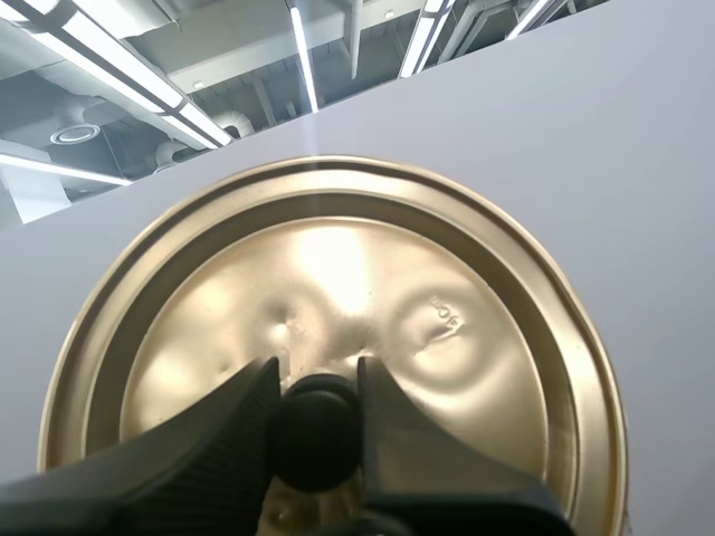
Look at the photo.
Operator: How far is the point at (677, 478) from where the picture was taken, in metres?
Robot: Roughly 0.320 m.
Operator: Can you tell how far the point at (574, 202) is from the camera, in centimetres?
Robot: The camera is 34.3 cm from the point at (574, 202).
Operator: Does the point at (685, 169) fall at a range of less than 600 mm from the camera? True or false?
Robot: true
